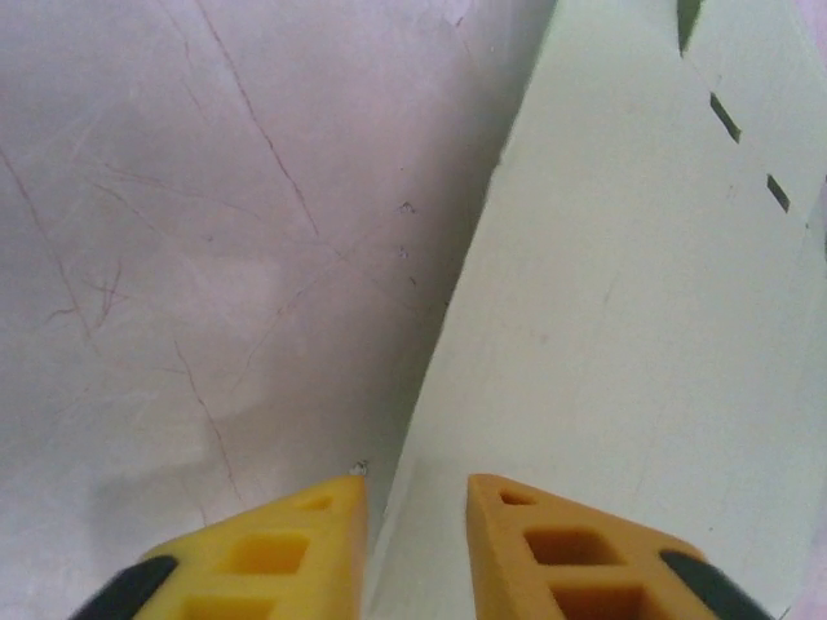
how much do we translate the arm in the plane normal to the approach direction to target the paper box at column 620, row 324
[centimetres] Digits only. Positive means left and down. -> -6.0, -0.4
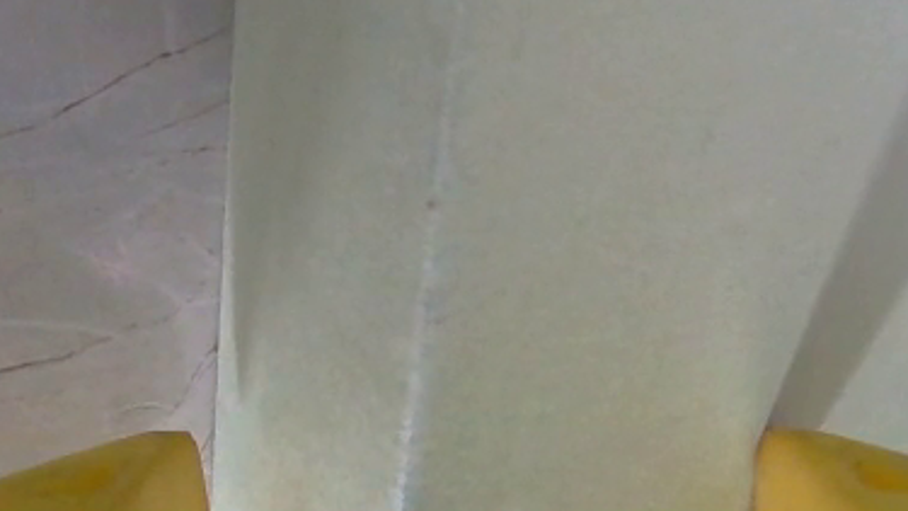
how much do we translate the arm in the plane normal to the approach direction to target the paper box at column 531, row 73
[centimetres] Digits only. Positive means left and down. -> -0.3, -4.8
